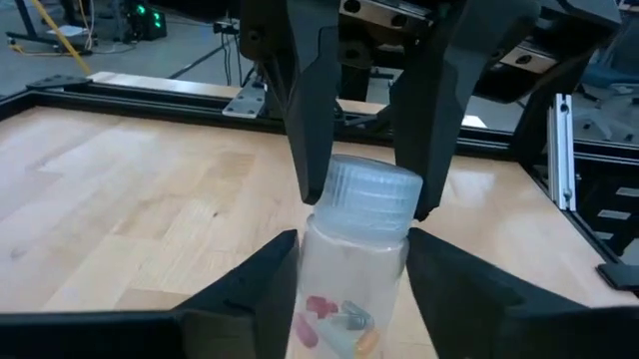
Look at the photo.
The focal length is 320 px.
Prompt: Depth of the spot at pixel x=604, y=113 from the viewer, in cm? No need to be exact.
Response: 316 cm

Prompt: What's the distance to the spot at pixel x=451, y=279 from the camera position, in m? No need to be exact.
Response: 0.07 m

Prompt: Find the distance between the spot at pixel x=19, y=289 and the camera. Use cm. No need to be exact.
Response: 23 cm

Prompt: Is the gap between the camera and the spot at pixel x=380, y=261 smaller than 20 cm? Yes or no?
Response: yes

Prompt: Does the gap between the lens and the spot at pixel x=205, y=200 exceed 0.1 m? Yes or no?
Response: yes

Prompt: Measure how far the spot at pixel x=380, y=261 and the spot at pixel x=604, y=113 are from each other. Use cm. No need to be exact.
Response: 419 cm

